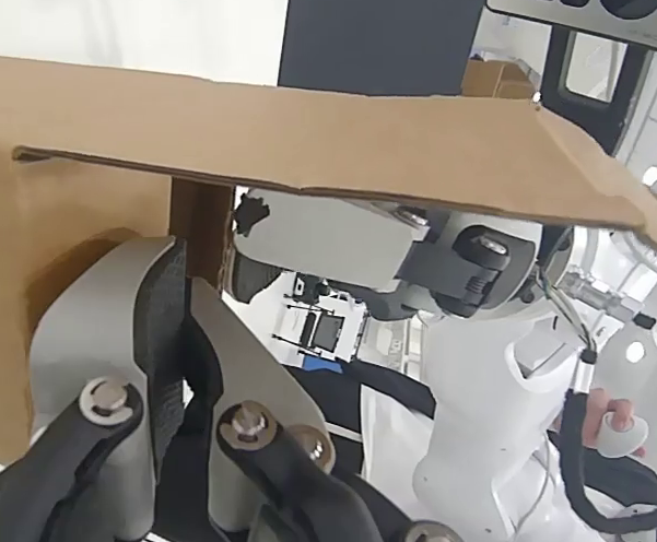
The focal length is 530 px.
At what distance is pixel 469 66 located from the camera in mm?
1122

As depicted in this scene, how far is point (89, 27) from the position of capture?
8.33 inches

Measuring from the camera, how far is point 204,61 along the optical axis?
1.145 feet

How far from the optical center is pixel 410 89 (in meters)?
1.069

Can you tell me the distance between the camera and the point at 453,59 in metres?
1.048

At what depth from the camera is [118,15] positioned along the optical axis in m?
0.232
